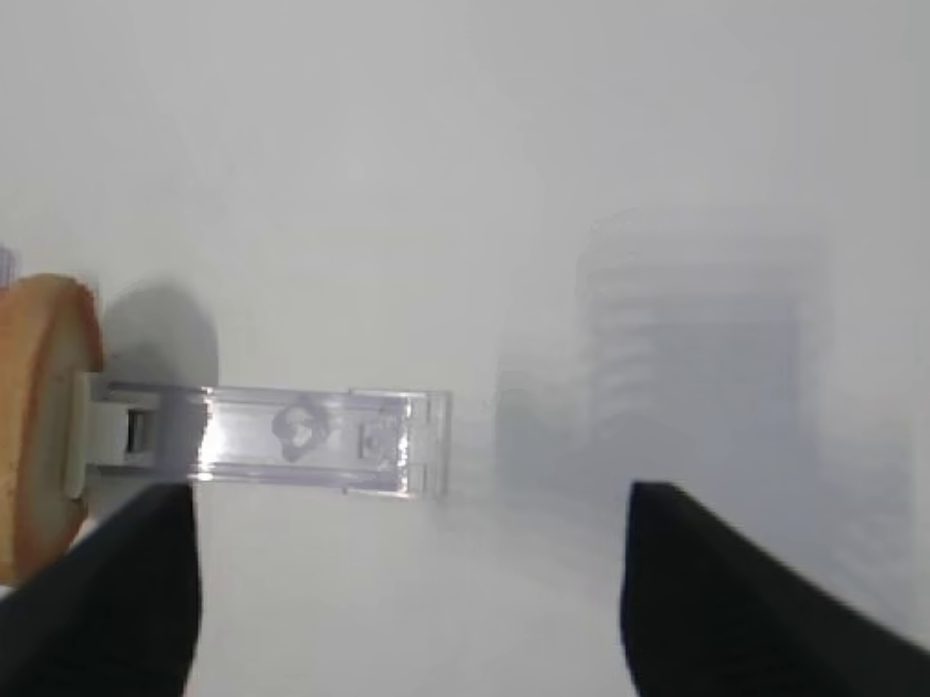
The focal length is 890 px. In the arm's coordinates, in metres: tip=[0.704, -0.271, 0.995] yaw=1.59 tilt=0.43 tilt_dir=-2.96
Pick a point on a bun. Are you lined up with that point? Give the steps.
Bun: pixel (10, 518)
Where the gripper would land: (447, 452)
Offset right in the image ≈ -0.114 m
Offset up in the image ≈ -0.014 m
Image right, in the arm's axes = (cos(yaw), sin(yaw)) = (cos(1.59), sin(1.59)) = (-0.019, 1.000)
Image up, in the arm's axes = (-sin(yaw), cos(yaw)) = (-1.000, -0.019)
Move = offset right × image right + offset up × image up = -0.114 × (-0.019, 1.000) + (-0.014) × (-1.000, -0.019) = (0.016, -0.114) m
Goal = tip + move = (0.704, -0.271) + (0.016, -0.114) = (0.720, -0.385) m
Distance to move = √(0.016² + (-0.114)²) = 0.115 m
Lined up (within 0.02 m)? 0.115 ≥ 0.02, so no
